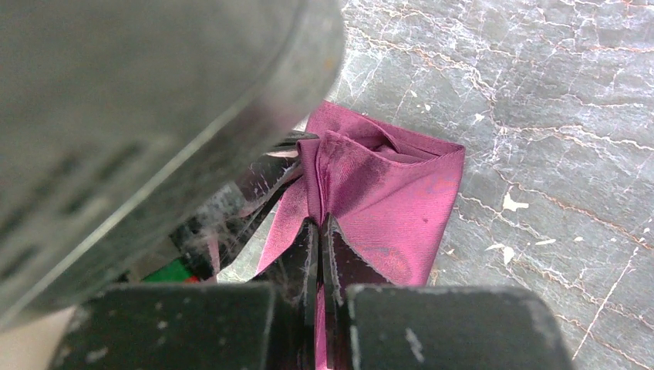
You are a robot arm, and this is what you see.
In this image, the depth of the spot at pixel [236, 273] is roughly 8.7 inches.
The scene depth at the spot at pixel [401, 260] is 6.5 inches.
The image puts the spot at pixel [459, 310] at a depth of 1.3 inches.
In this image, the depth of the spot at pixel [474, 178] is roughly 6.6 inches.
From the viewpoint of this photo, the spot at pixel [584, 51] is 6.0 inches away.
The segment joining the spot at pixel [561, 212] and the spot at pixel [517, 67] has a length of 2.9 inches.
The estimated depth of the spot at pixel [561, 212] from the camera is 6.1 inches.
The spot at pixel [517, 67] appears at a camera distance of 6.4 inches.
